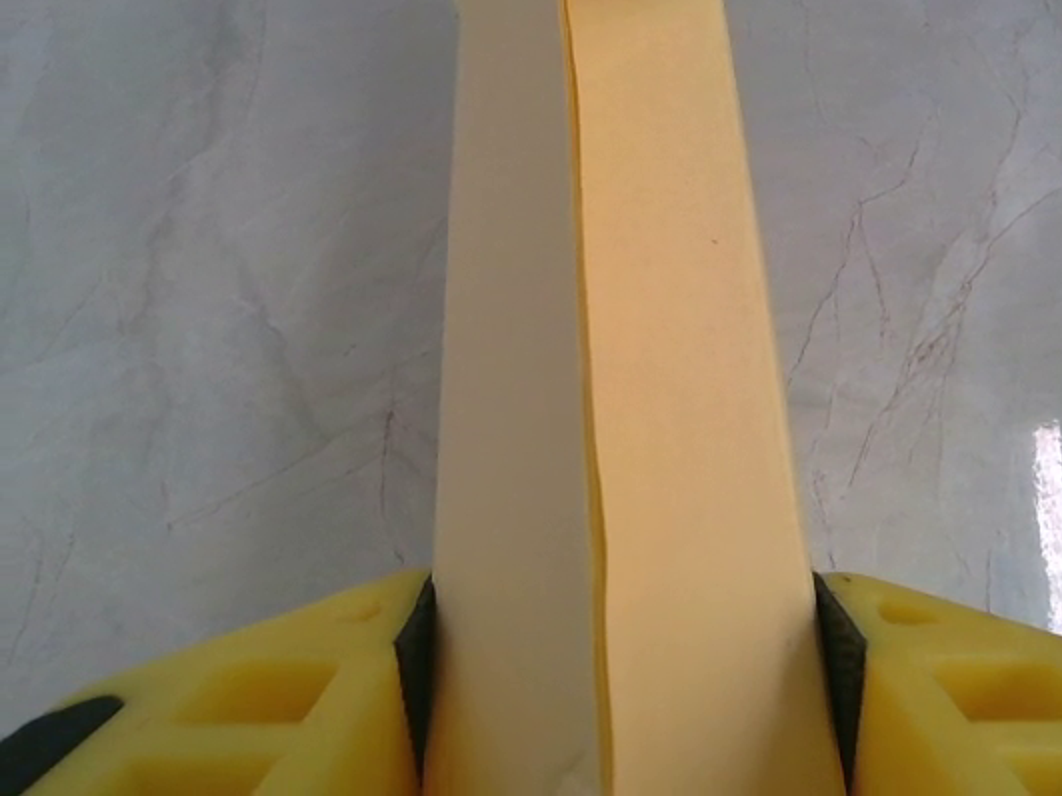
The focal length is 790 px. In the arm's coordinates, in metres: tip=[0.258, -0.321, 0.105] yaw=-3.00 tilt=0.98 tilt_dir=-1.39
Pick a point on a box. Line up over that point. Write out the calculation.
Box: at (641, 339)
Where the gripper would land: (635, 615)
Offset right in the image: about 0.002 m
Offset up in the image: about 0.027 m
Image right, in the arm's axes = (cos(yaw), sin(yaw)) = (cos(-3.00), sin(-3.00)) = (-0.990, -0.141)
Image up, in the arm's axes = (-sin(yaw), cos(yaw)) = (0.141, -0.990)
Move = offset right * image right + offset up * image up = 0.002 * (-0.990, -0.141) + 0.027 * (0.141, -0.990) = (0.002, -0.027) m
Goal = tip + move = (0.258, -0.321) + (0.002, -0.027) = (0.260, -0.348) m
Distance to move = sqrt(0.002^2 + (-0.027)^2) = 0.027 m
Lined up before the move (within 0.02 m)? 0.027 >= 0.02, so no
